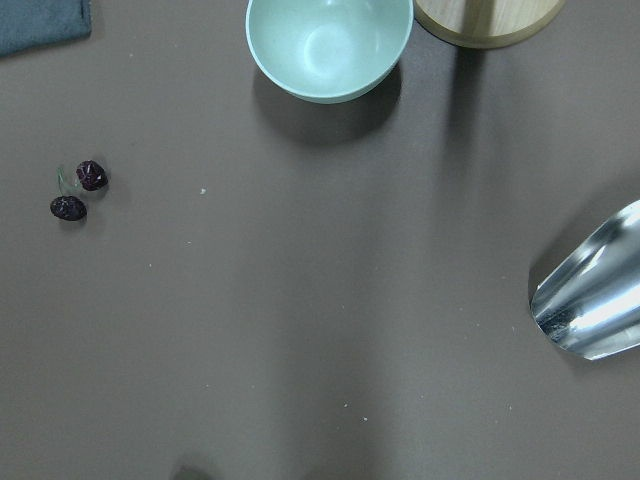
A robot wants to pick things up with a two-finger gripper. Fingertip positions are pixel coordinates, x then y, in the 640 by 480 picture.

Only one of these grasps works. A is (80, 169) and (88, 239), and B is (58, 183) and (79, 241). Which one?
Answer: B

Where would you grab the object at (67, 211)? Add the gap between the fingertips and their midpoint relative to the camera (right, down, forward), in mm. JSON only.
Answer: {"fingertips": [[40, 210], [107, 209]], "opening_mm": 70, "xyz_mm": [-235, -27, 438]}

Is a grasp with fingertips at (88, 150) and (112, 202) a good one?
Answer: Yes

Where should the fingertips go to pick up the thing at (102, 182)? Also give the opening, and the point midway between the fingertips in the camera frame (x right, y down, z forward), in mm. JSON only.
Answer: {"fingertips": [[78, 187], [116, 168]], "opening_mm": 41, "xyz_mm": [-211, -57, 437]}

